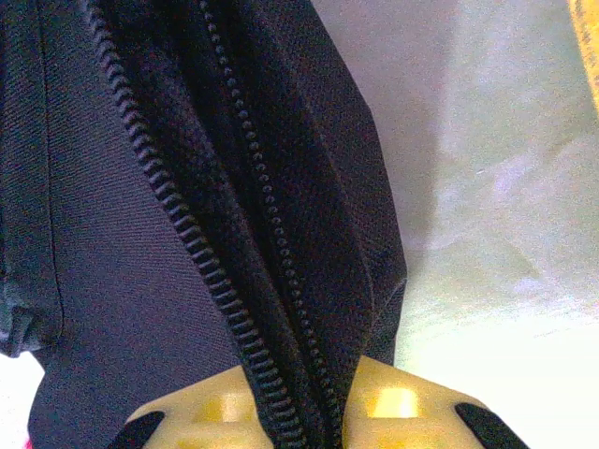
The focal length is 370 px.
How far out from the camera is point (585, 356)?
0.088m

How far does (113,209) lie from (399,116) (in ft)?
0.384

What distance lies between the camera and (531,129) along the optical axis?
8.0 cm

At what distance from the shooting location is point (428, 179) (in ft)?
0.315

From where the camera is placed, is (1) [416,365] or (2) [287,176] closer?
(2) [287,176]

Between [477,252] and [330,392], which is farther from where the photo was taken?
[477,252]

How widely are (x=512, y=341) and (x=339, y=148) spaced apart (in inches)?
2.72

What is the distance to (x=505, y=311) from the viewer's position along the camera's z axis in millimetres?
95

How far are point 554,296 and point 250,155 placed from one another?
7.9 centimetres

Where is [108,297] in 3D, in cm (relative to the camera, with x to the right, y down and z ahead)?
(-9.2, 3.4, 17.1)

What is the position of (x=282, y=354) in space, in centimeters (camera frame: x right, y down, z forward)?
(-0.3, 2.2, 6.3)

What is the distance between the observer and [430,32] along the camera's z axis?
0.279 feet

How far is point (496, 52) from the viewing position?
79 millimetres

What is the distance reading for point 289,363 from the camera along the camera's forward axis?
0.064 meters

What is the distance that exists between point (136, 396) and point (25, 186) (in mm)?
116

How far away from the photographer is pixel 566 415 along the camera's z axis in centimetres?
9.4

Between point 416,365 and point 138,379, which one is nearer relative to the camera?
point 416,365
